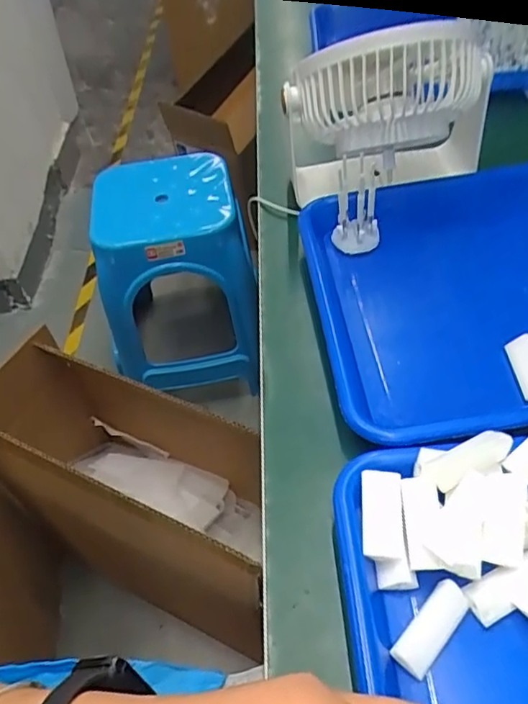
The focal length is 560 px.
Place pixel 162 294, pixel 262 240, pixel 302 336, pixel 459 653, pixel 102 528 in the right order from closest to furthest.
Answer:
pixel 459 653
pixel 302 336
pixel 262 240
pixel 102 528
pixel 162 294

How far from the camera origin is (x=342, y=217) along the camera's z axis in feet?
1.527

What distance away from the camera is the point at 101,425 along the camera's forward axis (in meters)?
0.975

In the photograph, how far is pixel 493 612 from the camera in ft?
0.921

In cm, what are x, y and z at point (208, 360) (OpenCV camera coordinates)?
(-12.1, 1.8, 122.0)

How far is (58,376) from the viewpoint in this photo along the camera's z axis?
93.3 centimetres

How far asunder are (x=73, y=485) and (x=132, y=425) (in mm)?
285

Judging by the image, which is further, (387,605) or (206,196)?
(206,196)

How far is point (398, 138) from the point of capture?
1.471ft

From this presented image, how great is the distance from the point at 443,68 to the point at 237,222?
0.634 meters

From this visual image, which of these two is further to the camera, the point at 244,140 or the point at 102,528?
the point at 244,140

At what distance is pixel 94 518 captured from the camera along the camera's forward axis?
0.724 meters

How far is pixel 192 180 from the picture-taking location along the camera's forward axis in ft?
3.538

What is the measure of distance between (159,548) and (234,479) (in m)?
0.304

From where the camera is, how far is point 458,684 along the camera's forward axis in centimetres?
26.8

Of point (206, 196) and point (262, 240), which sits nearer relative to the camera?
point (262, 240)

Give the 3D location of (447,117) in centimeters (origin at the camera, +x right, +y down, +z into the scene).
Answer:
(14.4, -18.5, 44.3)

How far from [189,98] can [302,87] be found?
1.109 metres

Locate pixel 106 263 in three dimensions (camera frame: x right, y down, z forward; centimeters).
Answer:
(-29.2, -16.4, 104.6)

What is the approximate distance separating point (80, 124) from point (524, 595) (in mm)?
2334

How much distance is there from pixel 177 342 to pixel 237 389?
43.2 cm

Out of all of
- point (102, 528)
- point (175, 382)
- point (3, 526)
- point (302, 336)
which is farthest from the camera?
point (175, 382)

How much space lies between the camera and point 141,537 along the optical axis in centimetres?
69.2
